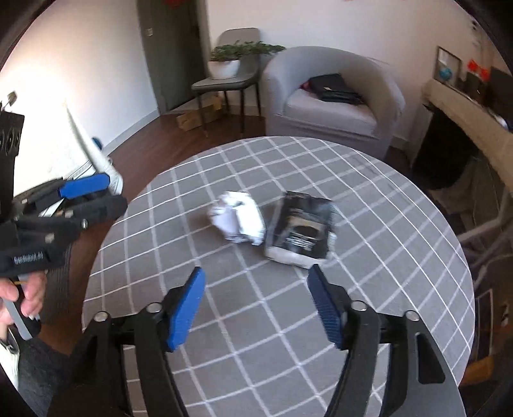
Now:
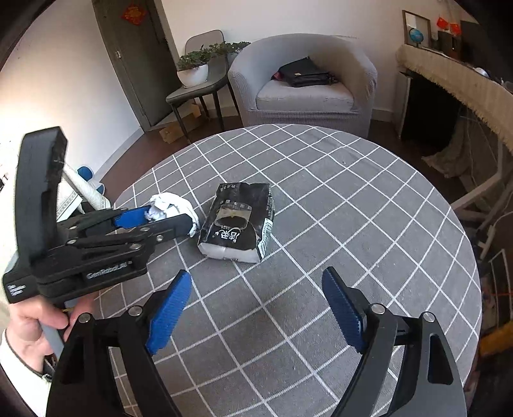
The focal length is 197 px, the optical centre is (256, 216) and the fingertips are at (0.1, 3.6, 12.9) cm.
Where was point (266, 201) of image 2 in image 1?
[328, 216]
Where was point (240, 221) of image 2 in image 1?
[312, 231]
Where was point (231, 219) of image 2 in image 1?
[304, 228]
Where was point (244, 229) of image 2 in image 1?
[320, 240]
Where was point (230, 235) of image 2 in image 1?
[303, 243]
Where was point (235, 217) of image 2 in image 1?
[308, 227]
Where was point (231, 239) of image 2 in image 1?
[305, 247]
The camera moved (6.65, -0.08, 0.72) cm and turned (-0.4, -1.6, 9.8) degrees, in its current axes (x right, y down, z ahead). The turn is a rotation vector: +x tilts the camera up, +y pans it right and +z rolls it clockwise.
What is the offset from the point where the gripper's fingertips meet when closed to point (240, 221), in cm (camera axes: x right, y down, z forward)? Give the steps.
In image 1: (312, 231)
Lens distortion: small
Corrected for the turn = (312, 231) rotated by (0.4, 1.6, -9.8) degrees = (320, 219)
Parallax in x = 320 − 240 = 80 px
Pixels from centre = 320 − 256 = 64 px
Depth = (focal length × move right − pixels from centre × move ahead) / parallax = (197 × 6.65 − 64 × 0.72) / 80 = (1310.05 − 46.08) / 80 = 1263.97 / 80 = 15.8 cm
Right of the camera = (x − centre x) × depth / focal length = (240 − 256) × 15.8 / 197 = -1.3 cm
Down from the camera = (y − centre y) × depth / focal length = (221 − 216) × 15.8 / 197 = 0.4 cm
Offset = (right, down, depth) − fingertips = (-1.3, 0.4, 15.8) − (0.1, 3.6, 12.9) = (-1.4, -3.2, 2.9) cm
Would the fingertips close on that exact spot? no
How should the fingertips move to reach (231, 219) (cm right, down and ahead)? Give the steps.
In image 1: (304, 228)
Lens distortion: small
Corrected for the turn = (304, 228) rotated by (0.4, 1.6, -9.8) degrees = (311, 218)
Parallax in x = 311 − 231 = 80 px
Pixels from centre = 311 − 256 = 55 px
Depth = (focal length × move right − pixels from centre × move ahead) / parallax = (197 × 6.65 − 55 × 0.72) / 80 = (1310.05 − 39.6) / 80 = 1270.45 / 80 = 15.9 cm
Right of the camera = (x − centre x) × depth / focal length = (231 − 256) × 15.9 / 197 = -2.0 cm
Down from the camera = (y − centre y) × depth / focal length = (219 − 216) × 15.9 / 197 = 0.2 cm
Offset = (right, down, depth) − fingertips = (-2.0, 0.2, 15.9) − (0.1, 3.6, 12.9) = (-2.1, -3.4, 3.0) cm
Would the fingertips close on that exact spot? no
